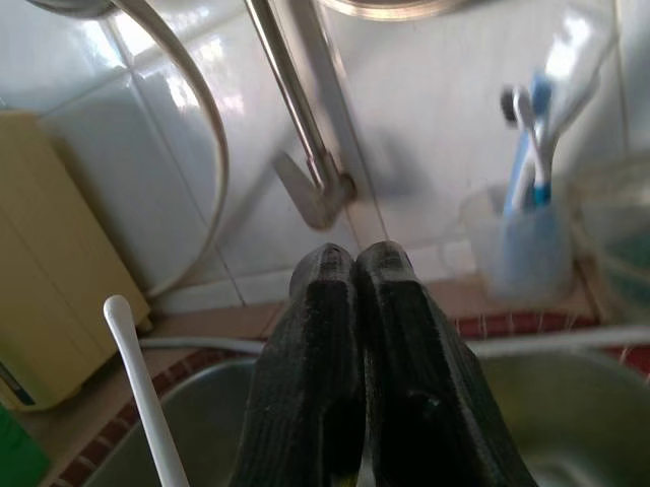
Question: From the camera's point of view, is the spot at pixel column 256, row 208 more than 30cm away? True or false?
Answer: true

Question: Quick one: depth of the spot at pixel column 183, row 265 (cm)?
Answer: About 47.0cm from the camera.

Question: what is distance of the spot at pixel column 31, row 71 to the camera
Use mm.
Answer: 428mm.

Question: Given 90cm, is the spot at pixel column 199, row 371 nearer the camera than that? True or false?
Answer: true

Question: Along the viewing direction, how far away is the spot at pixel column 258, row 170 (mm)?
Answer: The camera is 392mm from the spot at pixel column 258, row 170.

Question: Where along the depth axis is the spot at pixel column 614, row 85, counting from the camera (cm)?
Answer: The depth is 28.0cm.

